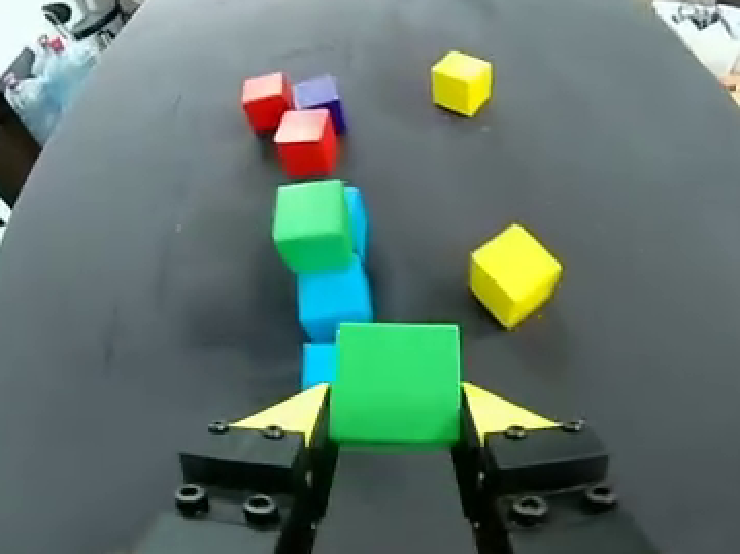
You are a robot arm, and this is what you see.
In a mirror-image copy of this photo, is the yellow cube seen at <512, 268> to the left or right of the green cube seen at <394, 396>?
left
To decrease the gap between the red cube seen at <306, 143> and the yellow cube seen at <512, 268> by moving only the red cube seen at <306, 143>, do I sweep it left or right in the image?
right
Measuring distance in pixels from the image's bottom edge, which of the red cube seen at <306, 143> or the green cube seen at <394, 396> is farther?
the red cube
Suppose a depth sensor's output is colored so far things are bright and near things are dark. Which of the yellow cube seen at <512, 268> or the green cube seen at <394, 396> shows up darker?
the green cube
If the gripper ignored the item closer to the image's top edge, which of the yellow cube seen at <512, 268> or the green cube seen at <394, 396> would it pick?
the green cube
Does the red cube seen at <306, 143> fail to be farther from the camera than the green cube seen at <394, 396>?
no
